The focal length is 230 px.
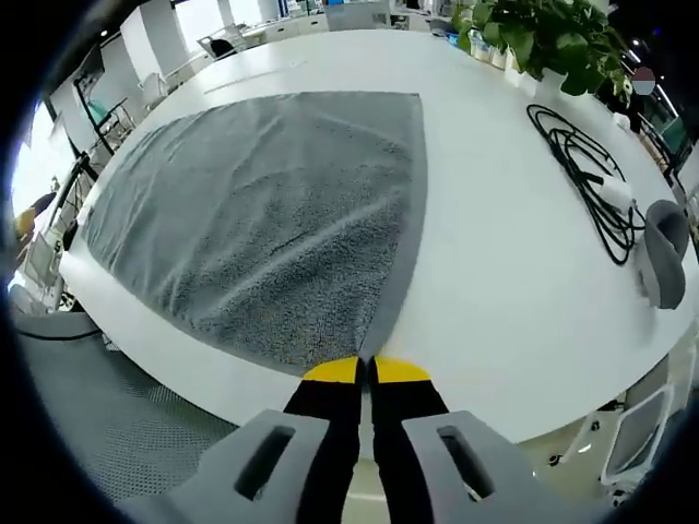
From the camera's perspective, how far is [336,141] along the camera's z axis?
0.713 feet

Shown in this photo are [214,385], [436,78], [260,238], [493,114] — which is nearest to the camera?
[214,385]

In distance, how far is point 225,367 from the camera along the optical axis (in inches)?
4.98

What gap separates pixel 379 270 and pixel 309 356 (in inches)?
2.85

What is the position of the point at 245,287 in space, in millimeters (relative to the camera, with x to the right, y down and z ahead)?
(-82, 23, 149)

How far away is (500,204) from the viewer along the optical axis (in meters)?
0.18

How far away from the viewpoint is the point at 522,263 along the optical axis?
0.496ft

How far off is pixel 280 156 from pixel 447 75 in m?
0.36

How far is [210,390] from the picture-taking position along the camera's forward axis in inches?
4.64

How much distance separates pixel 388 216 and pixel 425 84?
0.29 metres

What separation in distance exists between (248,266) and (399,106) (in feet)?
0.85

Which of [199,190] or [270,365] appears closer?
[270,365]

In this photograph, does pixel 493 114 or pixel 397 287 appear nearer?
pixel 397 287

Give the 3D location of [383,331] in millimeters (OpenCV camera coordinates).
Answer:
(15, 47, 136)

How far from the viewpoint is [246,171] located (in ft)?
0.68

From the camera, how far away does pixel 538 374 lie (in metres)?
0.11

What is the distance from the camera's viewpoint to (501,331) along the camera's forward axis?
131 millimetres

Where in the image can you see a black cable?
(584, 165)
